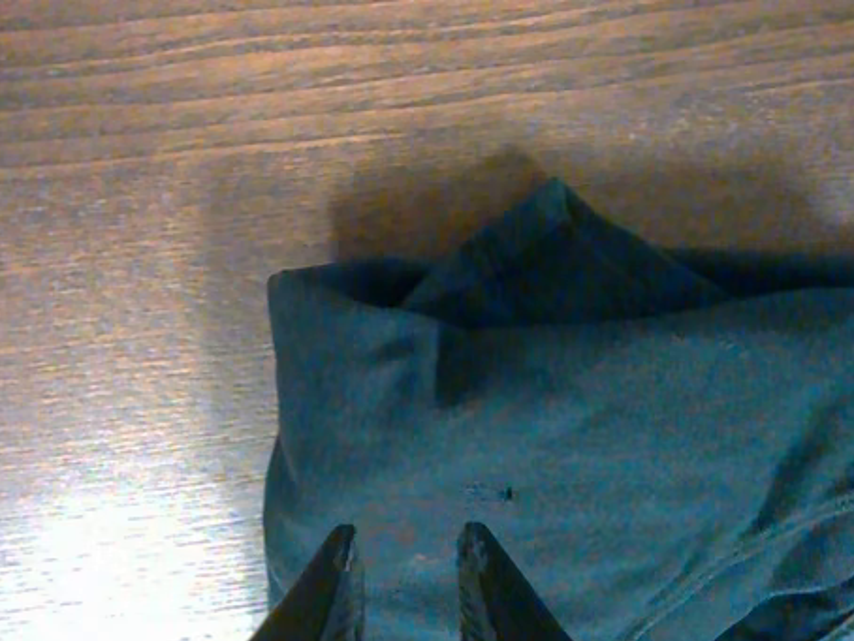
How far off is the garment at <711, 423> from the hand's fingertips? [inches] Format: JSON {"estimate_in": 3.0}
